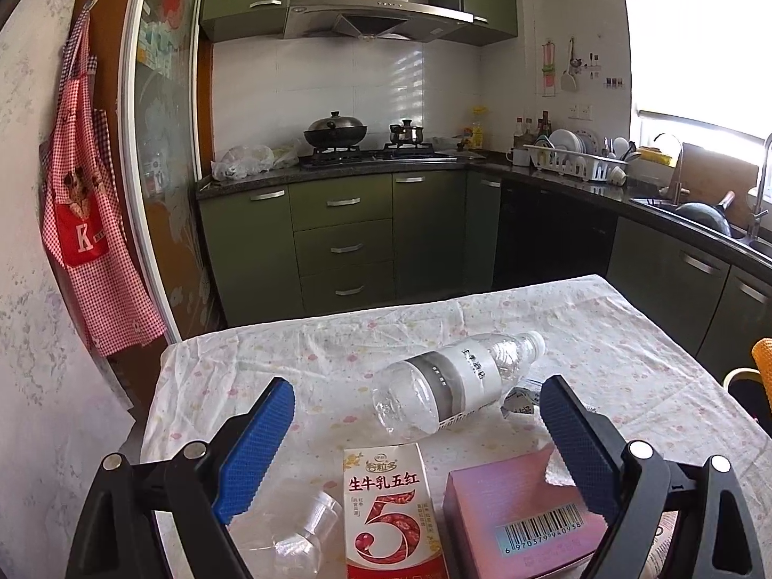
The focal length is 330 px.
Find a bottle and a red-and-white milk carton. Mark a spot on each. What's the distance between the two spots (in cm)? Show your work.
Bottle: pixel (420, 394), depth ≈ 22.9 cm
Red-and-white milk carton: pixel (393, 551), depth ≈ 13.6 cm
Gap in the image plane ≈ 6.7 cm
Depth gap = 22.9 − 13.6 = 9.3 cm
Distance = √(gap in the image plane² + depth gap²) = √(6.7² + 9.3²) = 11.5 cm
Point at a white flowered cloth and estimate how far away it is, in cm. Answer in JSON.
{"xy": [621, 366], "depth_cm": 31.6}
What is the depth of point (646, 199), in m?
0.888
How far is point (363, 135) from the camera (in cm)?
150.0
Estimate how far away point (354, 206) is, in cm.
141.4
